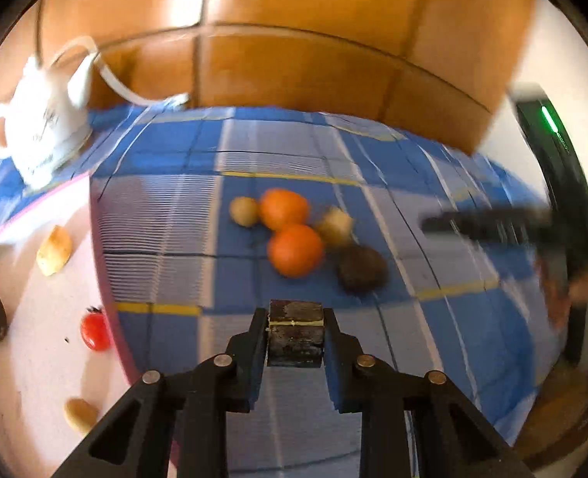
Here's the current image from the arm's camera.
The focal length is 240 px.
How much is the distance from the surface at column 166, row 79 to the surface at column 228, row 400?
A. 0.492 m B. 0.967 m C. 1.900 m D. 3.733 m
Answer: A
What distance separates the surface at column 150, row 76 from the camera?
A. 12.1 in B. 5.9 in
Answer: A
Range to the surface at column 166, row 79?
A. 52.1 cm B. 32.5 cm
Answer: B
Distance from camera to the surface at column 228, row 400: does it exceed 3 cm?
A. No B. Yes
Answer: B
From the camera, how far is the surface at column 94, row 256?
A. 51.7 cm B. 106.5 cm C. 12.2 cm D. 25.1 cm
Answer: C
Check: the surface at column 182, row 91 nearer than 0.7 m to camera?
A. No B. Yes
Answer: B
